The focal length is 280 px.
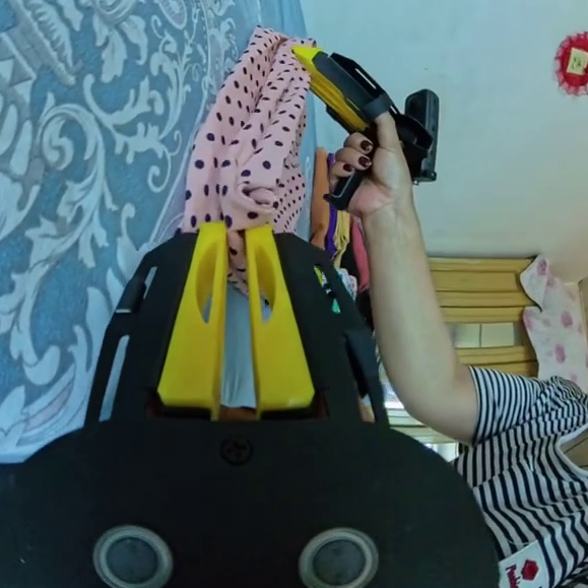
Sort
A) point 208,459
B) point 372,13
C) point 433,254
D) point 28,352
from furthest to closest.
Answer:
point 433,254, point 372,13, point 28,352, point 208,459

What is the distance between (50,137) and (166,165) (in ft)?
0.32

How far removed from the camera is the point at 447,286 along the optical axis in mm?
2166

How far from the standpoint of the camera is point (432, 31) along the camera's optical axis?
2.326ft

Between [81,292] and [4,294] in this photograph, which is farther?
[81,292]

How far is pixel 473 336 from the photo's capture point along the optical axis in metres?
2.03

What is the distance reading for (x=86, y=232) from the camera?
11.0 centimetres

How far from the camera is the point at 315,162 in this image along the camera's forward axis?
3.866ft

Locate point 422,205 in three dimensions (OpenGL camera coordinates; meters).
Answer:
(0.862, 0.532, -1.731)

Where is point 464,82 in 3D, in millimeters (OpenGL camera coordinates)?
(783, 819, -887)

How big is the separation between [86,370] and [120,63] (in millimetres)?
169

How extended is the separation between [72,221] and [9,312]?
5.1cm

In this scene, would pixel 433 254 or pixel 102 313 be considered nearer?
pixel 102 313

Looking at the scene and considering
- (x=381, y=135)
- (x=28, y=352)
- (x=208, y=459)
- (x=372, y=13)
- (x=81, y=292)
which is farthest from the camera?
(x=372, y=13)

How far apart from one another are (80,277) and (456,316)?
7.880 ft

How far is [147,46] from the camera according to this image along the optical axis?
11.9cm

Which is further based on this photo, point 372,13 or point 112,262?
point 372,13

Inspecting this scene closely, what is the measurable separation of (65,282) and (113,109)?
0.316 feet

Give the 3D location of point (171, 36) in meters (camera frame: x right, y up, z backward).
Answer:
(-0.084, 0.189, -0.139)

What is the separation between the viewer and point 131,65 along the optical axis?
0.11 metres

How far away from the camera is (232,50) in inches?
9.86

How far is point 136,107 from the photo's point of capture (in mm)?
126

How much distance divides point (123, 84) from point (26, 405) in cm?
17.1
